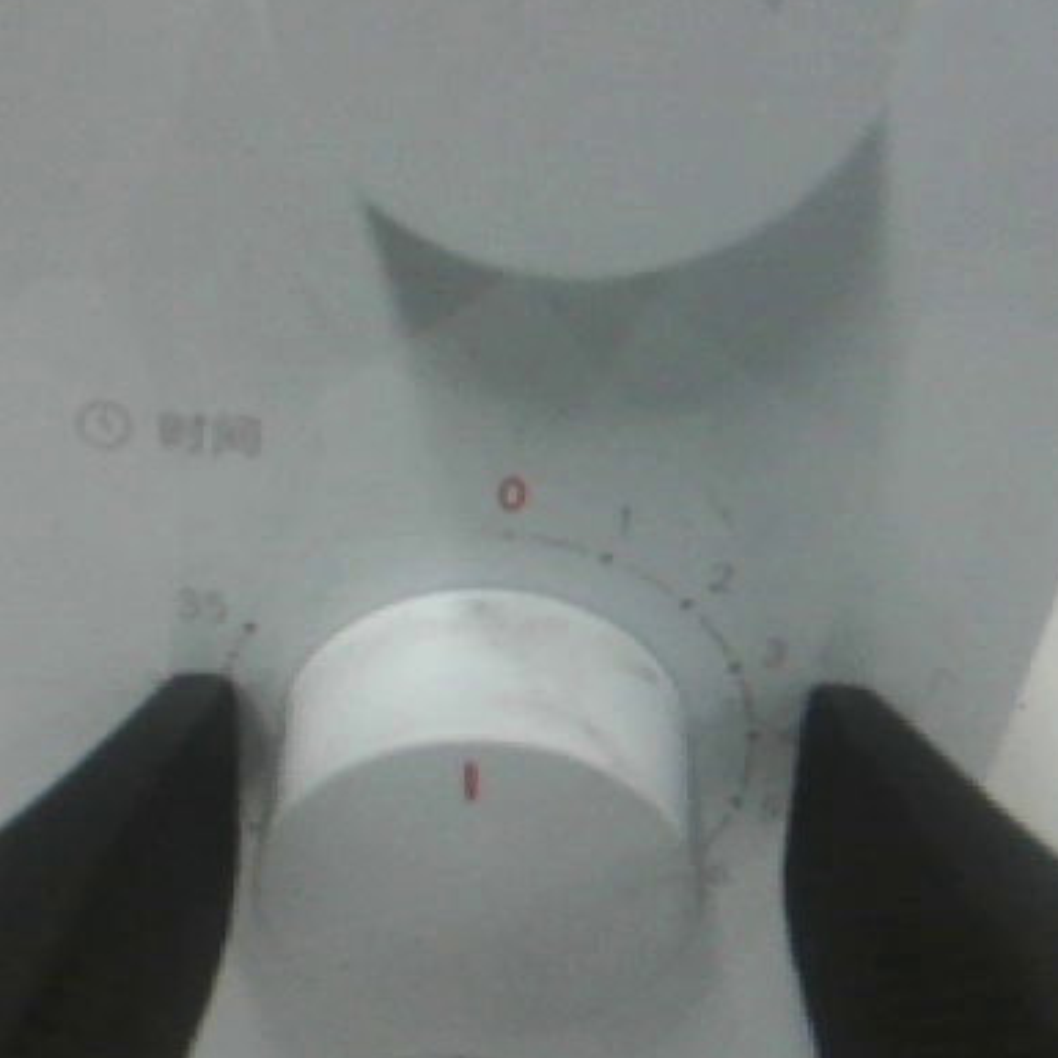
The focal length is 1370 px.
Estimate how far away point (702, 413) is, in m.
0.106
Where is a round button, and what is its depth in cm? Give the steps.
Pixel: (583, 42)
Endpoints: (273, 43), (899, 43)
Size in pixels = 899 − 273 = 626 px
Physical size ≈ 3.4 cm
Distance from the camera = focal length × physical size ÷ size in pixels = 1370 × 3.4 ÷ 626 = 7.4 cm
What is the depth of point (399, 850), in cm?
10.6
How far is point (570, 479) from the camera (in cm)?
10.9
